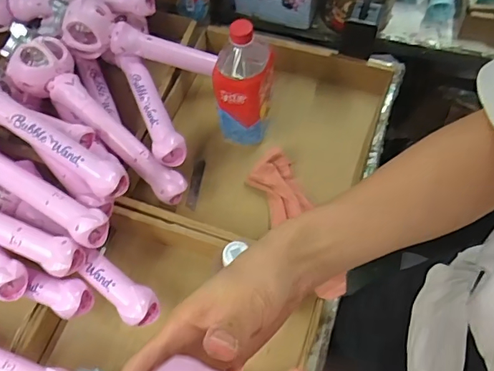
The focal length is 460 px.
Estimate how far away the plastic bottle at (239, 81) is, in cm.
67.9
